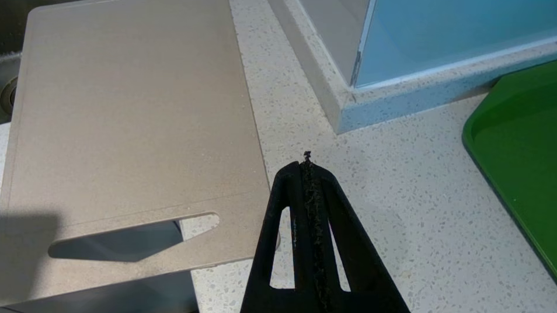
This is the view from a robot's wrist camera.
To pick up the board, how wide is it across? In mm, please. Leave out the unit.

257

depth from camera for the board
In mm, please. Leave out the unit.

386

